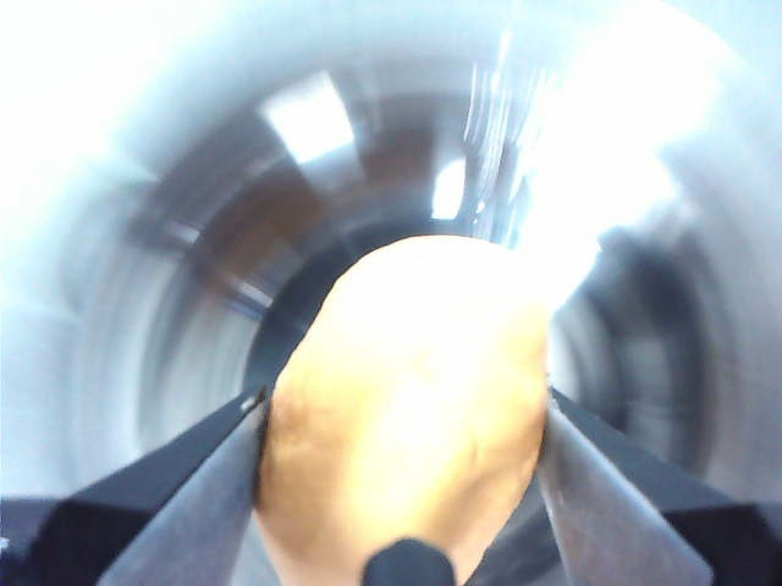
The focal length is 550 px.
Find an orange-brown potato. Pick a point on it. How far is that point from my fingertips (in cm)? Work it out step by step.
Where the fingertips would meet: pixel (400, 397), depth: about 13.4 cm
Orange-brown potato: pixel (406, 420), depth: about 9.4 cm
Forward = object depth - fingertip depth = 9.4 - 13.4 = -4.0 cm
Right of the fingertips: about 0.1 cm
Down from the fingertips: about -0.4 cm
Straight-line distance = sqrt(forward^2 + right^2 + down^2) = sqrt((-4.0)^2 + 0.1^2 + (-0.4)^2) = 4.0 cm
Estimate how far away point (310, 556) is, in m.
0.095
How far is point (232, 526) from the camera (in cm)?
10.5
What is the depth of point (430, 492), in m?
0.088
